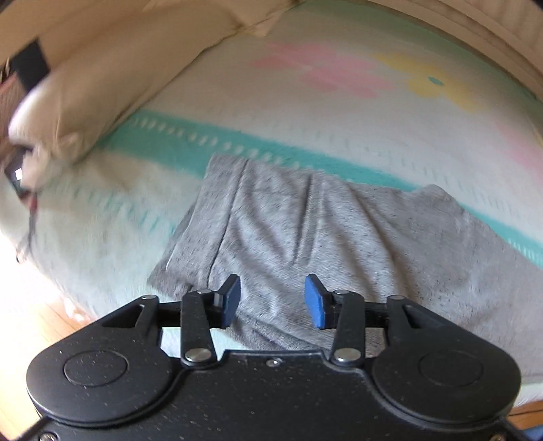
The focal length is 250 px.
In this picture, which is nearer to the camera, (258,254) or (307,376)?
(307,376)

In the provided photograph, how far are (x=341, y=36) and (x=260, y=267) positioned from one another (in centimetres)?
68.5

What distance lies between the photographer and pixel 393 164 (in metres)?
0.321

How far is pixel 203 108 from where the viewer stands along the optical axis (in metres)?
0.342

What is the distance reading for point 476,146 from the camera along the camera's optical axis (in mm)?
380

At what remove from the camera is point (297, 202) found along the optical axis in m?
0.258

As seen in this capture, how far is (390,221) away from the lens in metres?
0.261

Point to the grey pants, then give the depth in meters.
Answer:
(305,231), 0.242 meters

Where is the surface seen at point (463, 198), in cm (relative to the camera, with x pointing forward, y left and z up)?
(30.8, -28.8, 4.5)

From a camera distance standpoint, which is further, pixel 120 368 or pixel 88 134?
pixel 88 134

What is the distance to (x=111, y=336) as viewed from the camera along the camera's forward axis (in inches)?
2.42

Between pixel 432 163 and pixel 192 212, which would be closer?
pixel 192 212

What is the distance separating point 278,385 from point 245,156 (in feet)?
0.921

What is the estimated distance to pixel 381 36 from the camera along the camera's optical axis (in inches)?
23.14

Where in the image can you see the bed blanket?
[305,122]

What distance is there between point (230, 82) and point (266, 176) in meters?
0.232

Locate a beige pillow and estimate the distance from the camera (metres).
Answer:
(101, 78), 0.243 metres

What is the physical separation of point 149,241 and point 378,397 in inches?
9.74

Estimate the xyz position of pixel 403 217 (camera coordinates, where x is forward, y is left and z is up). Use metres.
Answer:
(0.261, -0.146, 0.012)

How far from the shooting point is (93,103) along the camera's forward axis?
24.1 cm
